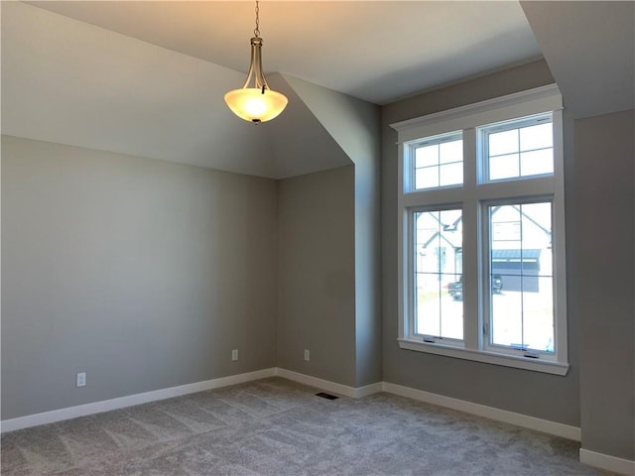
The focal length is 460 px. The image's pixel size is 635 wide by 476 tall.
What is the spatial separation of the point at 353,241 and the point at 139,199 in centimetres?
218

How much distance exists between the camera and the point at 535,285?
12.6 feet

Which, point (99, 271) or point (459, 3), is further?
point (99, 271)

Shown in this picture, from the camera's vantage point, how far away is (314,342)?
5109 mm

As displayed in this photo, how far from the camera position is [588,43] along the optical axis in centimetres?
235

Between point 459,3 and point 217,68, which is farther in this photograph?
point 217,68

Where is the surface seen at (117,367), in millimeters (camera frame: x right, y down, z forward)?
(-1882, 1219, 4285)

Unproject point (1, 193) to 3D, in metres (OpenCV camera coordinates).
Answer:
(-2.56, -0.36, 3.68)

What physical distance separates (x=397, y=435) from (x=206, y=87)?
3.37 m

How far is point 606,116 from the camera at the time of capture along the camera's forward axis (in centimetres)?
303

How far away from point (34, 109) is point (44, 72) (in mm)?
384

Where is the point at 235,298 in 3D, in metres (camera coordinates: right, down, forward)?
(-0.94, 0.70, 5.22)

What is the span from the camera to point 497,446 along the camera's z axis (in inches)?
133

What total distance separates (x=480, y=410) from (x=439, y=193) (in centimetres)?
203

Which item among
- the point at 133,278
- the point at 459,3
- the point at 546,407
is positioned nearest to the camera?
the point at 459,3

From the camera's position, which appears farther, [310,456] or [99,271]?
[99,271]

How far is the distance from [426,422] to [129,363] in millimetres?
2800

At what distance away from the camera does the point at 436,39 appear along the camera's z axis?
11.3 feet

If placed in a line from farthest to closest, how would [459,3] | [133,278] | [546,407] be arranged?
1. [133,278]
2. [546,407]
3. [459,3]

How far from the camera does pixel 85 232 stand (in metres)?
4.14

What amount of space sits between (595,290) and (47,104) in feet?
14.1

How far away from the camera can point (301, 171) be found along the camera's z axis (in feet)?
17.2

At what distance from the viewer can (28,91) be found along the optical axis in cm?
347
